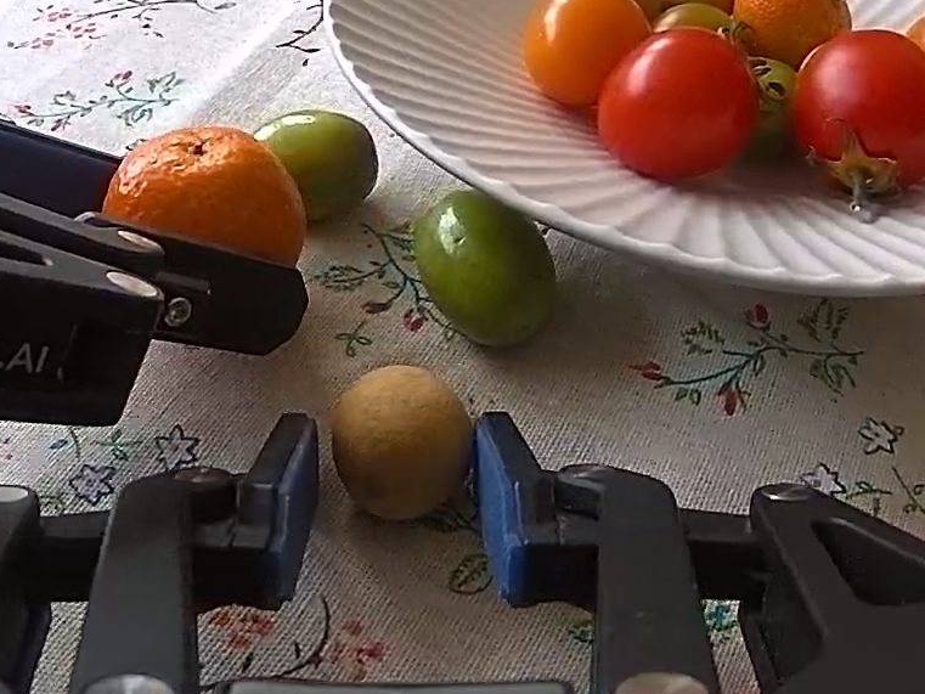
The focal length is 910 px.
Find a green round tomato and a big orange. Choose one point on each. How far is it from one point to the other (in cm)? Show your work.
Green round tomato: at (484, 261), depth ≈ 17.3 cm
Big orange: at (207, 185), depth ≈ 16.5 cm
Offset across the image ≈ 5.4 cm
Depth offset = 17.3 - 16.5 = 0.8 cm
Distance = √(offset across the image² + depth offset²) = √(5.4² + 0.8²) = 5.5 cm
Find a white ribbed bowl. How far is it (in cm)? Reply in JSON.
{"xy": [430, 4], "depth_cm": 23.5}
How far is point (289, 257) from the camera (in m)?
0.18
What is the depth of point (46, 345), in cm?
9.7
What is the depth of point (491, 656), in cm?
13.2
